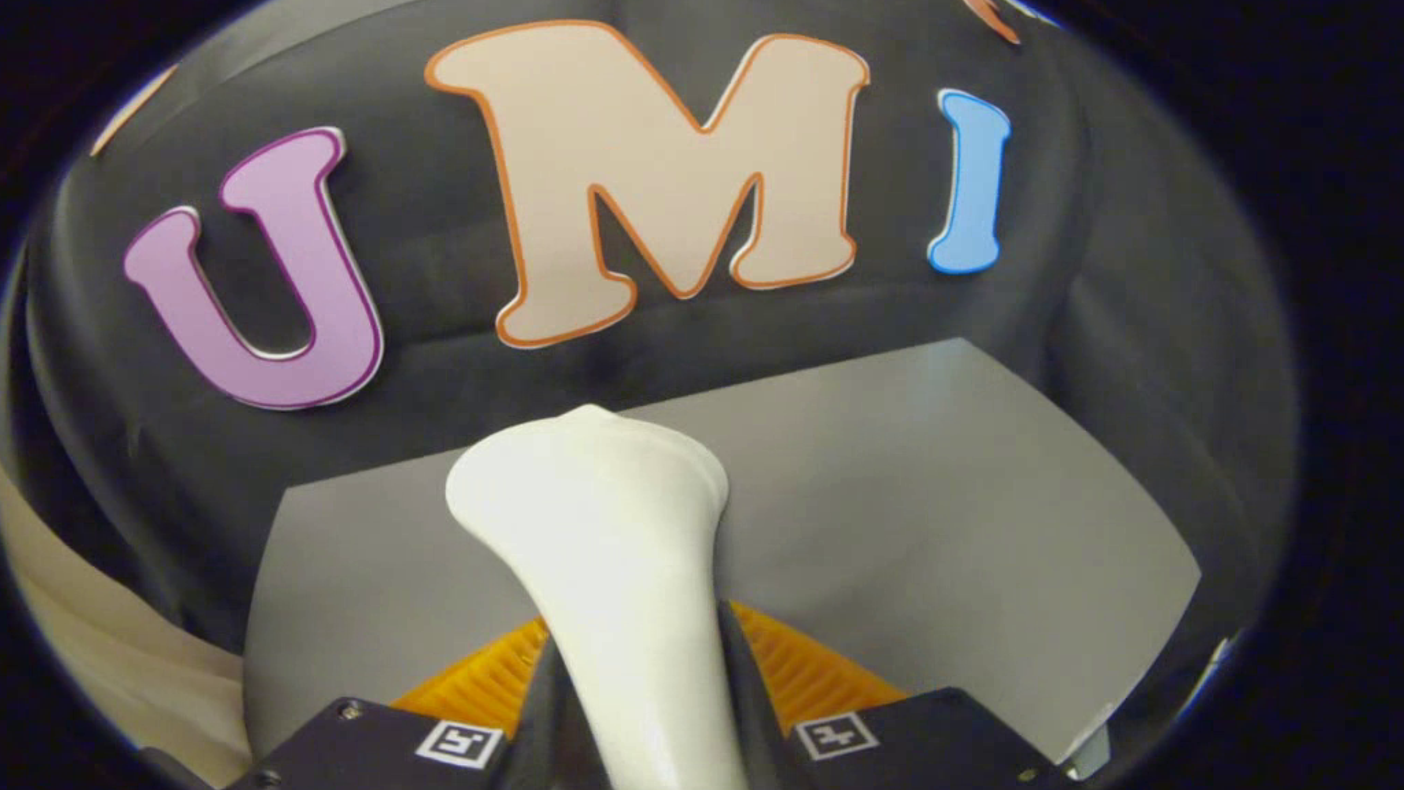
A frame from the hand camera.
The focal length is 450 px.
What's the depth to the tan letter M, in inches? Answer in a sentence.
Relative to the camera, the tan letter M sits at a depth of 8.9 inches.

